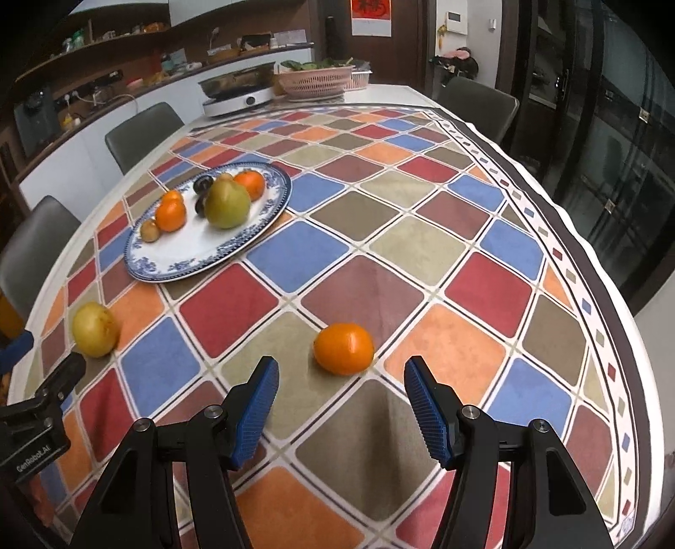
Q1. Camera-frame coordinates of the green pear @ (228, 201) (x right, y down, z forward), in centimetres?
A1. [-10.4, -8.3, 21.5]

